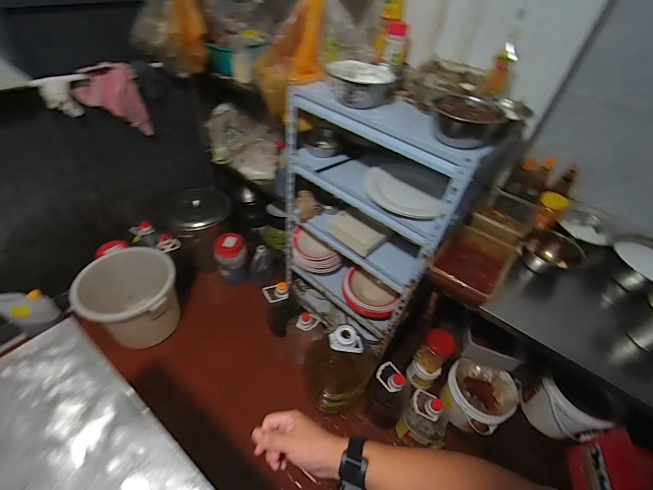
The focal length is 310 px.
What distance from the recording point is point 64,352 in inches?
26.74

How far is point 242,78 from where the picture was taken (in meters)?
1.304

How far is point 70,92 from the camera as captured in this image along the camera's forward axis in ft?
3.949

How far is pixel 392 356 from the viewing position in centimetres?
131.2

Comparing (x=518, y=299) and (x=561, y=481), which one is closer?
(x=518, y=299)

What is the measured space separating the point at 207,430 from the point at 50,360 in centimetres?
79.4

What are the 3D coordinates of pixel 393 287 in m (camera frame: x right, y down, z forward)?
(0.227, 0.142, 1.056)

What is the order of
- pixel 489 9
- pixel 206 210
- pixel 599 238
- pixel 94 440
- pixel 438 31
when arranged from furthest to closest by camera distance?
pixel 206 210, pixel 599 238, pixel 438 31, pixel 489 9, pixel 94 440

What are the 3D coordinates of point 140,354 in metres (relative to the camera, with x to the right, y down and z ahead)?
(-0.868, 0.510, 1.454)

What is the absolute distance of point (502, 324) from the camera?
0.851m

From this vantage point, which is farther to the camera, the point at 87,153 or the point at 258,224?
the point at 258,224

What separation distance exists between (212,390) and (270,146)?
1.201 meters

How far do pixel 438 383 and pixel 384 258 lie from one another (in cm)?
60.5

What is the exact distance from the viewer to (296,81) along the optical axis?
0.906 meters

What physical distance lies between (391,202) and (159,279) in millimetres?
1280

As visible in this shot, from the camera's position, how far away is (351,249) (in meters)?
1.085

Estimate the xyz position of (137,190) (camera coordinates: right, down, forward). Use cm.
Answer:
(-95.0, -27.4, 157.3)

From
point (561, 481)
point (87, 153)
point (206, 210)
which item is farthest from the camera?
point (206, 210)

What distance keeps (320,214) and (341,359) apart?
72.0 cm

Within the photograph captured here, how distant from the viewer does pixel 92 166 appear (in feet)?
4.632

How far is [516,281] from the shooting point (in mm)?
1032

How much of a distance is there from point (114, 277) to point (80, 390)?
98.2 cm

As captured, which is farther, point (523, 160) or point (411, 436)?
point (411, 436)
